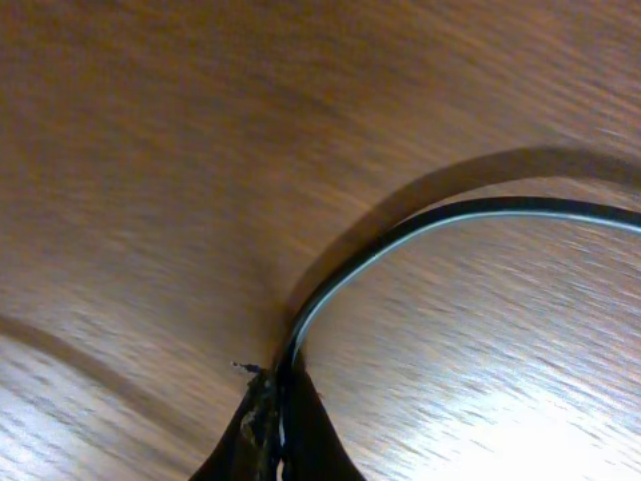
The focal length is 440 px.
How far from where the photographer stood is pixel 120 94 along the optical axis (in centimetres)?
8.0

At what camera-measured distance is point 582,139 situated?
0.256 feet

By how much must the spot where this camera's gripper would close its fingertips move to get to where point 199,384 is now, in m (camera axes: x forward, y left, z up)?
(0.007, 0.021, -0.001)

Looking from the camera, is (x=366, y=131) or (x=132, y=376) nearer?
(x=366, y=131)

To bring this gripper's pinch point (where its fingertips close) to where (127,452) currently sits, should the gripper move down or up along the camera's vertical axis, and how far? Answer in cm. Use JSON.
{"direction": "down", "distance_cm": 2.3}

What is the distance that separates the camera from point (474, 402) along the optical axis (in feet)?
0.319

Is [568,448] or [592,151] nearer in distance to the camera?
[592,151]

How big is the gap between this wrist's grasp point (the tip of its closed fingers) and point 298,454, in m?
0.034

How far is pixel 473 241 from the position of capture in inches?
3.37

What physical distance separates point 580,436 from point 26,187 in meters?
0.132

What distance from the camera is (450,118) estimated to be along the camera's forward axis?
3.08 inches

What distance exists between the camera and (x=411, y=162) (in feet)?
0.266

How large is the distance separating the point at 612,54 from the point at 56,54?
3.85 inches

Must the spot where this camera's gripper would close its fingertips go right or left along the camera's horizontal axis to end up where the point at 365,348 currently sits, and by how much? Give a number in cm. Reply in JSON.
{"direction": "right", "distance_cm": 1.7}

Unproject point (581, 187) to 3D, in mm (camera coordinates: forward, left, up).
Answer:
(81, -47, 9)

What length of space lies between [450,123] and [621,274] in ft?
0.145

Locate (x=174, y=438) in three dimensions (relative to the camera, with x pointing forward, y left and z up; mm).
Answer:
(108, 38, -51)

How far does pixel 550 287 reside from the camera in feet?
0.288

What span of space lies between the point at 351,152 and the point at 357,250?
0.019 metres

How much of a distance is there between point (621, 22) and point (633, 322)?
0.182 feet

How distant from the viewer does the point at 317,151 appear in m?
0.082

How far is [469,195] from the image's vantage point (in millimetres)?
82

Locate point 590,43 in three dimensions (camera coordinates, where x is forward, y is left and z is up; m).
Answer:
(0.073, -0.044, 0.032)
